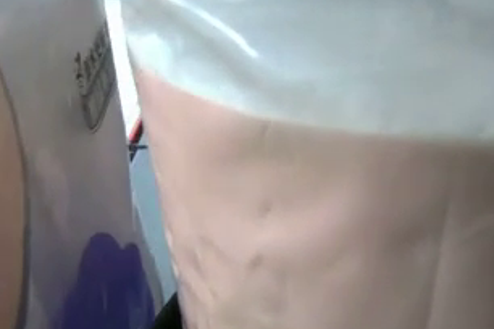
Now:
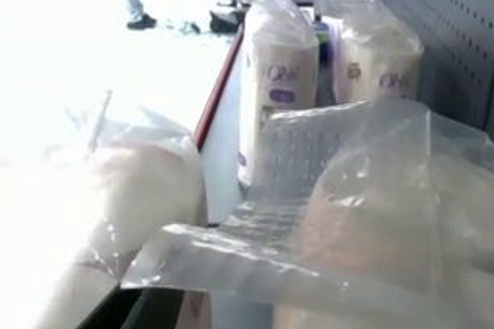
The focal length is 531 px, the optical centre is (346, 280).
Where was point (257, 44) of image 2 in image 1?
out of view
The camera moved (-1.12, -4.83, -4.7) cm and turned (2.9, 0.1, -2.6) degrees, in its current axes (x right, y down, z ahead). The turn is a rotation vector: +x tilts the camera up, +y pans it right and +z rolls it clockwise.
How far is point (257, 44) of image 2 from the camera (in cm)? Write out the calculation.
In image 1: out of view, so can't triangulate
Estimated depth ≈ 49.2 cm
